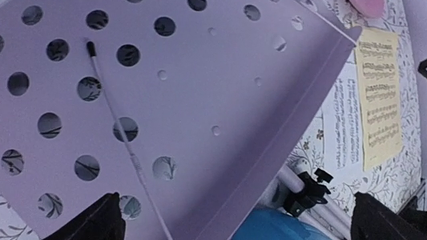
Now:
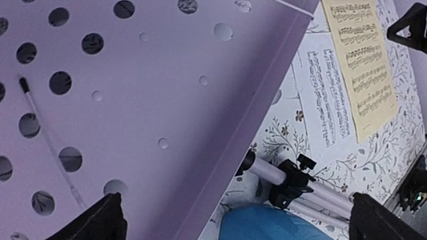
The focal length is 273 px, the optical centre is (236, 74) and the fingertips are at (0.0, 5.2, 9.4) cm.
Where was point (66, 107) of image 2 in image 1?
[131, 79]
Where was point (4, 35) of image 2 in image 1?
out of view
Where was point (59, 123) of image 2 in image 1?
[121, 93]
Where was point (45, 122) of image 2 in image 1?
[107, 89]
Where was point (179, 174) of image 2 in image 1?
[225, 161]
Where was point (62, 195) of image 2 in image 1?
[111, 163]
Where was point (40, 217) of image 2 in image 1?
[81, 181]
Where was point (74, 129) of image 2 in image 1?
[134, 101]
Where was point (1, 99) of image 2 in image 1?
[61, 57]
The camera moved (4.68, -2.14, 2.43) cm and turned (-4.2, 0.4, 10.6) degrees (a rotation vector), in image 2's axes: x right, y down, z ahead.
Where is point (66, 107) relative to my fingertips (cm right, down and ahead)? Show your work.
In image 1: (131, 79)
Lens distortion: too large to triangulate
Depth ~ 18.5 cm
Right of the camera ~ -13.3 cm
Down from the camera ~ 2.6 cm
Offset = (right, down, depth) - fingertips = (-13.3, 2.6, 18.5) - (0.0, 5.2, 9.4) = (-13.3, -2.6, 9.1) cm
Between the fingers? no
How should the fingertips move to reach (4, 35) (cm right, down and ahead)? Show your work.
In image 1: out of view, so can't triangulate
Depth ~ 17.7 cm
Right of the camera ~ -20.2 cm
Down from the camera ~ -3.4 cm
Offset = (right, down, depth) - fingertips = (-20.2, -3.4, 17.7) - (0.0, 5.2, 9.4) = (-20.2, -8.6, 8.3) cm
Between the fingers? no
